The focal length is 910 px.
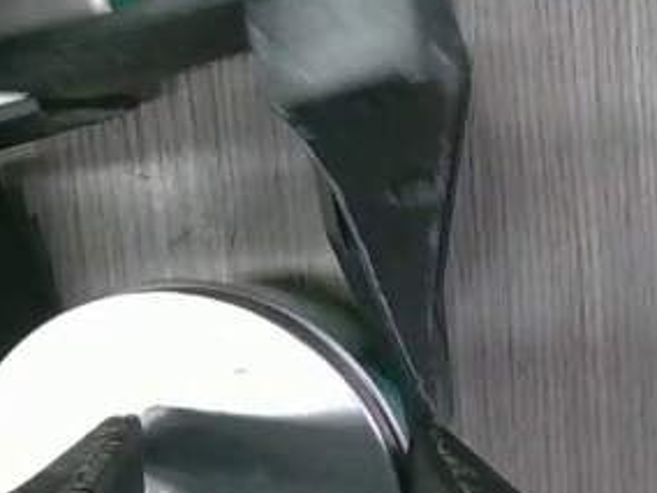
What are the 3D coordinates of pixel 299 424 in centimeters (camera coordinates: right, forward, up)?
(-0.5, 14.2, -2.8)

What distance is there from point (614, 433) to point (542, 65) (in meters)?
0.081

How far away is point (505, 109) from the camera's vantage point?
202 mm

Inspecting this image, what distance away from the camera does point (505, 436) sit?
0.202 meters

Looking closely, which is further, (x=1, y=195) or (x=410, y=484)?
(x=1, y=195)

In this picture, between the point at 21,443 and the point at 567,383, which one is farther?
the point at 567,383

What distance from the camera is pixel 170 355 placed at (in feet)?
0.481

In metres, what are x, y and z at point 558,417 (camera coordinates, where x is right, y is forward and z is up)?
(0.051, 0.200, -0.038)

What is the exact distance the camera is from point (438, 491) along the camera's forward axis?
0.117m

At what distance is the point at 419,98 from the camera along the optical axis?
0.360 ft

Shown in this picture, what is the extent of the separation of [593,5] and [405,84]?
0.110 m

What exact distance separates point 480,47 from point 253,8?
0.365 ft

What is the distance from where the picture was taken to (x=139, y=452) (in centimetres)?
14.0

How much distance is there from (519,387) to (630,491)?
3.3 centimetres

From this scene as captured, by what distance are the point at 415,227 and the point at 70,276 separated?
10.7 cm

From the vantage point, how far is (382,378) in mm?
165

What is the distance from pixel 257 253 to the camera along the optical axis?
21.1 cm

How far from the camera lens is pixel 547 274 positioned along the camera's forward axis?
20.1 centimetres

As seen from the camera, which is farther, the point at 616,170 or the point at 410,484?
the point at 616,170

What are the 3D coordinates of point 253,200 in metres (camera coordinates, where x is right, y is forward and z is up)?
(-0.017, 0.211, 0.010)

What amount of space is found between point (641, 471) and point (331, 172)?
0.376ft
